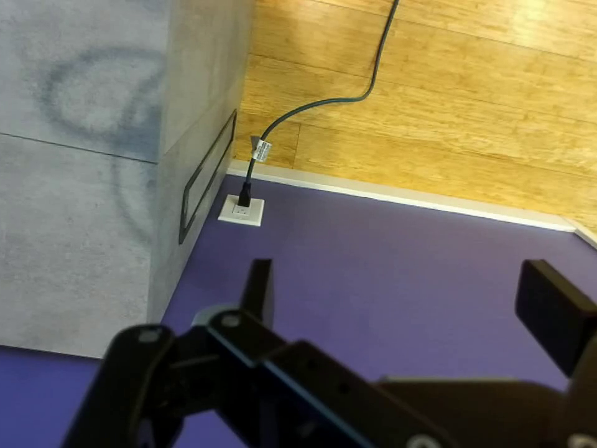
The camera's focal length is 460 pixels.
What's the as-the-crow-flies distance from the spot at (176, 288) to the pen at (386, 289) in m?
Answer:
Not in view
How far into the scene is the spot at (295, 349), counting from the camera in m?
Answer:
0.097m
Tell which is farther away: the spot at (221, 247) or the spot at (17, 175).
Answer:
The spot at (221, 247)
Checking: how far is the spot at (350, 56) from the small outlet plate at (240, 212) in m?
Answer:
0.466m
